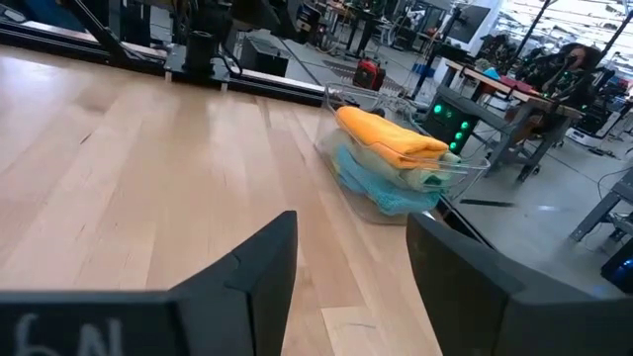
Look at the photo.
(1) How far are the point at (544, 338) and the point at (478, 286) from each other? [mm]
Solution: roughly 17 millimeters
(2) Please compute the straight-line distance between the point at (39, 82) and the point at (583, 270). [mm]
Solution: roughly 3157 millimeters
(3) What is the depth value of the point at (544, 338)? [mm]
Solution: roughly 50 millimeters
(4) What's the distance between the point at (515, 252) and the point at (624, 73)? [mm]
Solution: roughly 3178 millimeters
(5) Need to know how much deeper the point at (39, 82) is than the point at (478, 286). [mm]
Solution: roughly 391 millimeters
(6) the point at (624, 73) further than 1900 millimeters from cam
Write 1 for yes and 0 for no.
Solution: 1
